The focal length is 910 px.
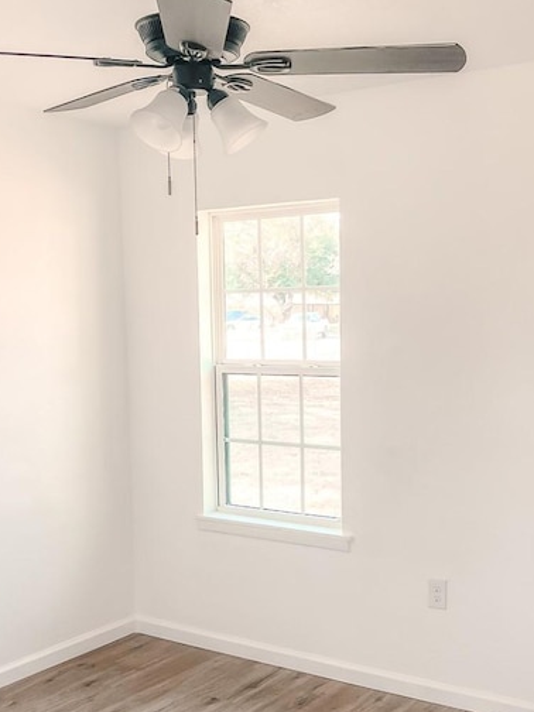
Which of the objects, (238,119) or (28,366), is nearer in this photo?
(238,119)

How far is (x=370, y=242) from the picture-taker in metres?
3.71

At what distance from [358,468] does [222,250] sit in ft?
4.07

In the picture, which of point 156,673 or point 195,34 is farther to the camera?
point 156,673

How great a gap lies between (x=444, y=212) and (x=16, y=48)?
5.36ft

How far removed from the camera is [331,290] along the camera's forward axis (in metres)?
3.95

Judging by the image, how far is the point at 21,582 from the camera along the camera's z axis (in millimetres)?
3967

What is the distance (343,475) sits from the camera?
12.6 ft

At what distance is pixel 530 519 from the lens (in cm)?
337

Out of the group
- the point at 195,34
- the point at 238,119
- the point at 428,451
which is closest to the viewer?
the point at 195,34

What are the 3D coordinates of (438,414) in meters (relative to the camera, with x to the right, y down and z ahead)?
(0.68, 0.23, 3.57)

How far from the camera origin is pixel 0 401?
389 cm

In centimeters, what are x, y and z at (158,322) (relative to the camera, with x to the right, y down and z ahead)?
(-51, -15, 438)

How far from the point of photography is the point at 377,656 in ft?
12.4

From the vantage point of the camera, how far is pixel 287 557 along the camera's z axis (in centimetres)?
401

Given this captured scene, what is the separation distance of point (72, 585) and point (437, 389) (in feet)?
6.39

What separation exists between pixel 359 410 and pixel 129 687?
1541 millimetres

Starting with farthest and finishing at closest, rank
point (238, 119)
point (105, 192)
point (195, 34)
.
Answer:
point (105, 192) → point (238, 119) → point (195, 34)

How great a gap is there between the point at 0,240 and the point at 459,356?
1.96 metres

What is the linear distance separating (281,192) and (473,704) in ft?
7.39

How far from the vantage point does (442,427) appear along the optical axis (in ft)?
11.7

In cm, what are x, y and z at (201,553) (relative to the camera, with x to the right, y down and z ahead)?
(-31, 94, 429)
